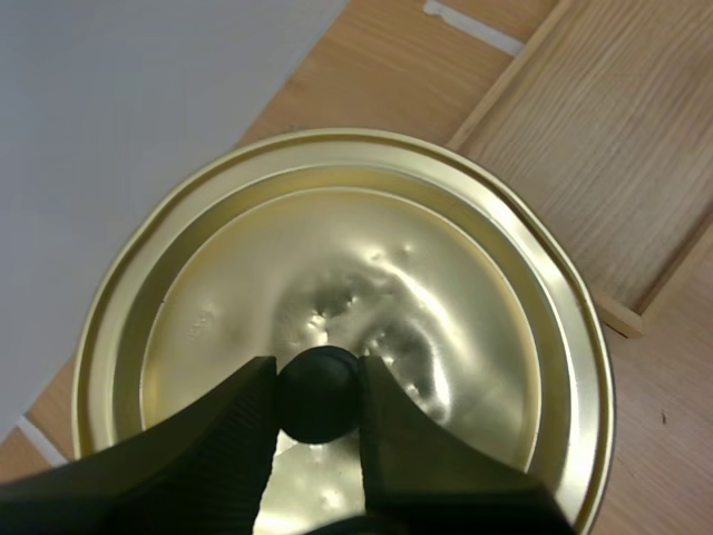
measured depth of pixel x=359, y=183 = 5.7 inches
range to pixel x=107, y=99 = 15.0 inches
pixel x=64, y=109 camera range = 15.3 inches
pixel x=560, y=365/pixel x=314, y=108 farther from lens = pixel x=314, y=108
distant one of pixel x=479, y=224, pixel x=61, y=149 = pixel x=61, y=149
